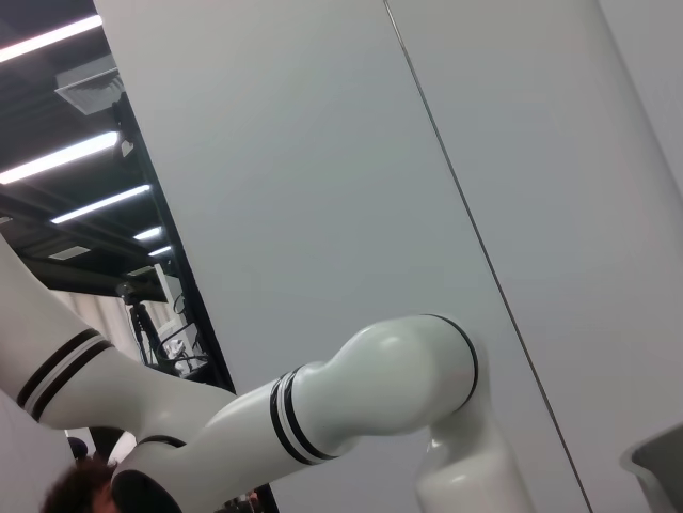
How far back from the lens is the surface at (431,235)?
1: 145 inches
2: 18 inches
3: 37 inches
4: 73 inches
3

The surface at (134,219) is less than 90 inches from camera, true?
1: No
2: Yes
1

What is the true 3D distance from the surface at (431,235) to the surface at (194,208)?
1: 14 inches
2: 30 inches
1

